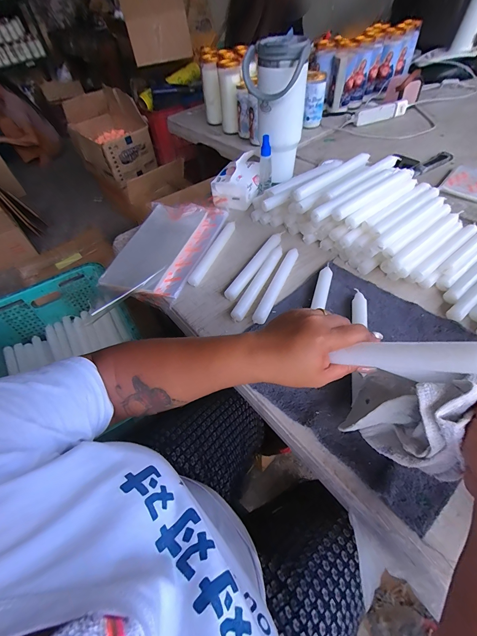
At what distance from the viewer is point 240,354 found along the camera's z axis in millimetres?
293

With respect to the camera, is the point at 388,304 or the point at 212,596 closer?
the point at 212,596

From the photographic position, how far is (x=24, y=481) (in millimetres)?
184

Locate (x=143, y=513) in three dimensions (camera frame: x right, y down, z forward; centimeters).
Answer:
(-7.4, 15.2, 21.9)

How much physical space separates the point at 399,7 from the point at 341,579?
6.742ft

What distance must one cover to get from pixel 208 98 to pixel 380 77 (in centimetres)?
63.7

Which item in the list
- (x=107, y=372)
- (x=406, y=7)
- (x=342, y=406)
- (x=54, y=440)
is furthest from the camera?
(x=406, y=7)

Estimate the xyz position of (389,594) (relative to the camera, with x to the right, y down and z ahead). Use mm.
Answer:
(272, 499, 509)

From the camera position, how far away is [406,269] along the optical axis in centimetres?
47.8

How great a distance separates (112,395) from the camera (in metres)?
0.309

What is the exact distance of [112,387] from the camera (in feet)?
1.012

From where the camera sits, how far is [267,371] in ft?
0.945

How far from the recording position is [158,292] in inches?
20.57

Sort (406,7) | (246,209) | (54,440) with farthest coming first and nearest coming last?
1. (406,7)
2. (246,209)
3. (54,440)

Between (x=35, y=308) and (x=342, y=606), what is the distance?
3.097 ft

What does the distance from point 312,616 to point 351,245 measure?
53.3 cm

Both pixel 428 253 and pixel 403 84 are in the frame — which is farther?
pixel 403 84

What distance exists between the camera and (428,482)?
12.28 inches

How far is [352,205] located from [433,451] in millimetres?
396

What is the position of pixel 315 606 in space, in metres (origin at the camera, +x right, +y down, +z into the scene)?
(0.095, 0.357, 0.350)

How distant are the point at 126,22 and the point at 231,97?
139.9cm

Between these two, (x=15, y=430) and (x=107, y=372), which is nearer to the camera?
(x=15, y=430)

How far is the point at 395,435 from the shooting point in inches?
11.52
